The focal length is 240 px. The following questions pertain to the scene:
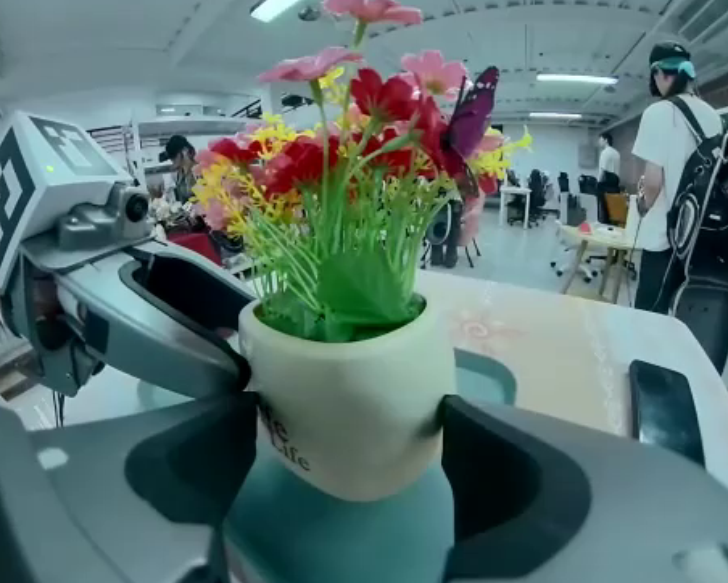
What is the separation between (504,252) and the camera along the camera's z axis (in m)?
3.06

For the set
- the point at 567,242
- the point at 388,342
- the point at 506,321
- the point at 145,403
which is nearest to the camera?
the point at 388,342

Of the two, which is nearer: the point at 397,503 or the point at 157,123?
the point at 397,503

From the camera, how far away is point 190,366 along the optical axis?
7.9cm

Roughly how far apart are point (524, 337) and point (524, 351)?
1.23 inches

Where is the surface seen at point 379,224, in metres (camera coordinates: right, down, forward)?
(0.005, -0.023, 0.083)

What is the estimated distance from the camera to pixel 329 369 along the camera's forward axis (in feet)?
0.23

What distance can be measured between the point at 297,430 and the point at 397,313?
0.06m

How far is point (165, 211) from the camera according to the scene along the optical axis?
1.57m

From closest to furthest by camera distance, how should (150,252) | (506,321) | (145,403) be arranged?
(150,252) → (145,403) → (506,321)

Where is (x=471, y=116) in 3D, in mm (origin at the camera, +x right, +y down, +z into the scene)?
(33, -52, 61)

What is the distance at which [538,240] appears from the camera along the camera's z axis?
3502 millimetres

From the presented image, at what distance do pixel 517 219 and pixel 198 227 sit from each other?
18.874 feet

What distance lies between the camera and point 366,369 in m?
0.07

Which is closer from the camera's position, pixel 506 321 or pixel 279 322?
pixel 279 322

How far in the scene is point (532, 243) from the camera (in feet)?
11.03

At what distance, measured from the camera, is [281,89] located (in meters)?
2.94

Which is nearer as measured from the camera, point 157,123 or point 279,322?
point 279,322

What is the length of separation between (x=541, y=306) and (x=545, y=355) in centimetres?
12.8

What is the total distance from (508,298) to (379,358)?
1.217 feet

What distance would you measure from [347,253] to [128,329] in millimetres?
87

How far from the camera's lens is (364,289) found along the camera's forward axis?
85 millimetres

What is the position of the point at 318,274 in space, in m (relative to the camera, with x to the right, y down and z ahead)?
(-0.016, -0.006, 0.086)
